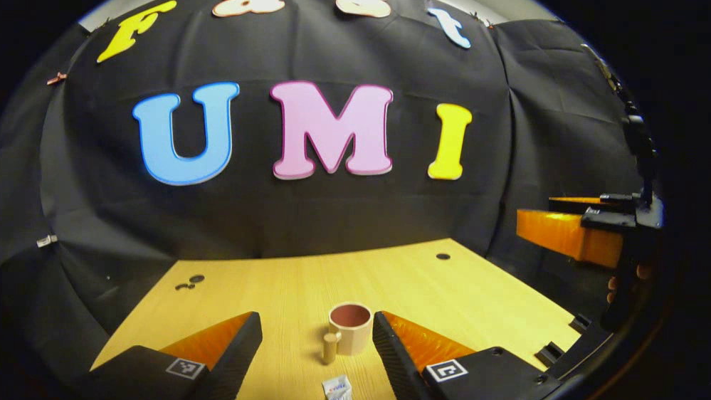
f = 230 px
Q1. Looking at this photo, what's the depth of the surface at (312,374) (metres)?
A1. The surface at (312,374) sits about 0.278 metres away.

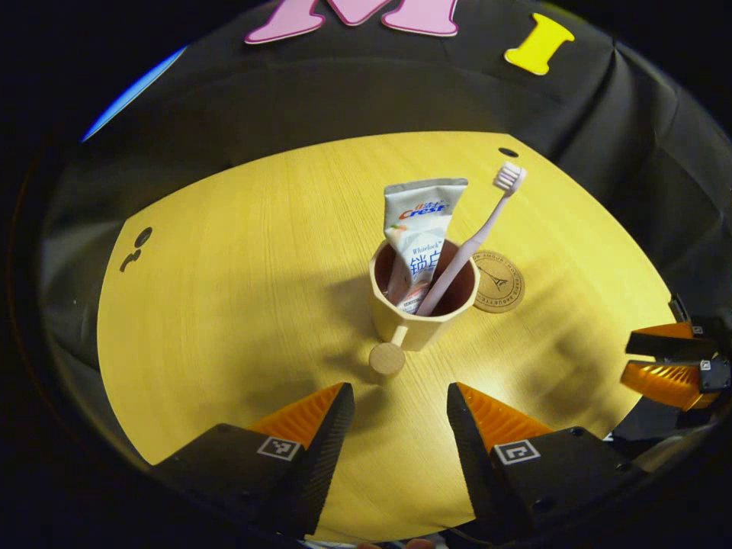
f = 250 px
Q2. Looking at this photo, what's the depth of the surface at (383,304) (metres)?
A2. The surface at (383,304) sits about 0.152 metres away.

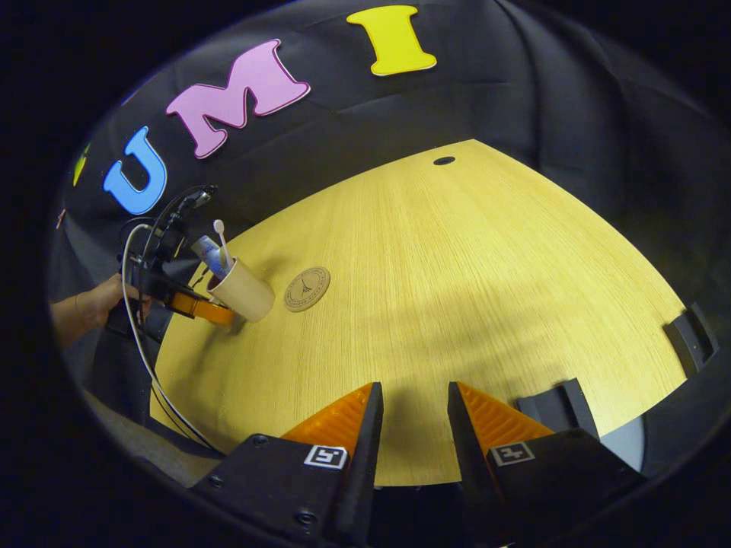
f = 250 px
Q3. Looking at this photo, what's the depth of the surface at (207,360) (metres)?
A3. The surface at (207,360) sits about 0.383 metres away.

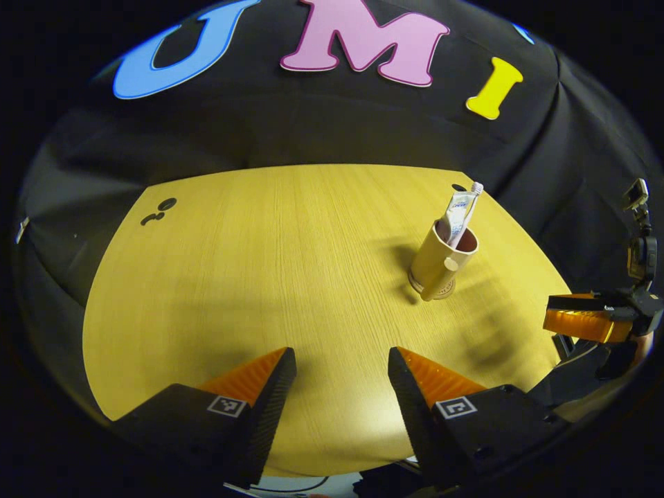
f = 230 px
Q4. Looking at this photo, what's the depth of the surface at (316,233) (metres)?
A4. The surface at (316,233) sits about 0.403 metres away.

